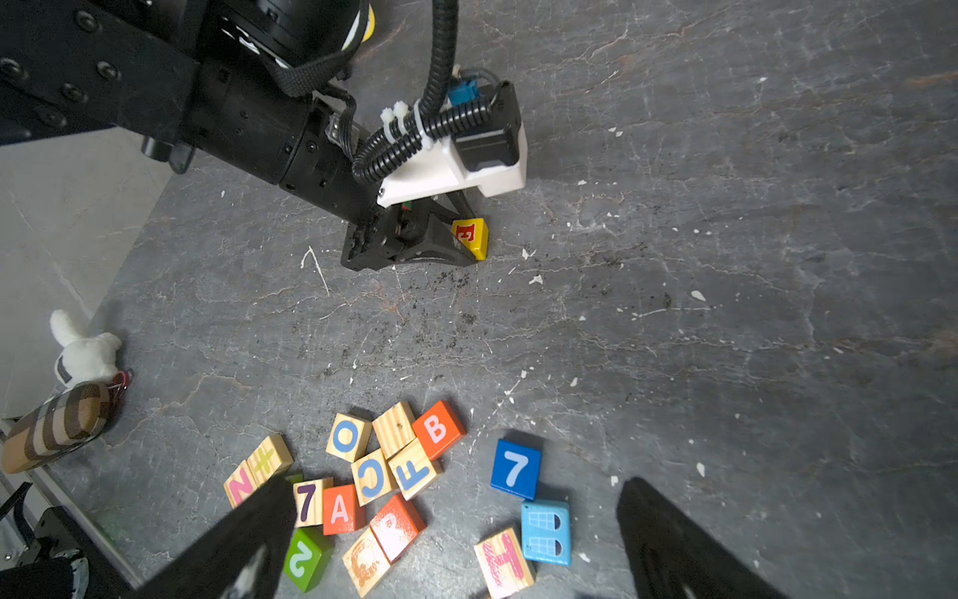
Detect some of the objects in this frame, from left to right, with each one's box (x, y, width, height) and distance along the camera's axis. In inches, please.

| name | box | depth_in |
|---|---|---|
| white plush toy | [50, 310, 72, 79] | 15.8 |
| wooden letter block | [224, 460, 35, 48] | 11.6 |
| wooden letter block | [246, 433, 47, 53] | 11.5 |
| green number block | [284, 527, 49, 66] | 10.0 |
| wooden letter block | [322, 484, 44, 52] | 10.1 |
| wooden letter block | [326, 413, 46, 50] | 10.8 |
| wooden letter block | [343, 529, 47, 69] | 9.4 |
| wooden letter block | [352, 449, 44, 57] | 10.1 |
| wooden letter block | [370, 494, 56, 70] | 9.4 |
| wooden letter block | [373, 401, 43, 58] | 10.4 |
| wooden letter block | [389, 439, 54, 61] | 9.7 |
| wooden letter block | [413, 400, 53, 60] | 9.9 |
| wooden letter block | [474, 528, 60, 71] | 8.3 |
| blue number block | [490, 440, 51, 61] | 8.9 |
| blue number block | [521, 500, 51, 67] | 8.1 |

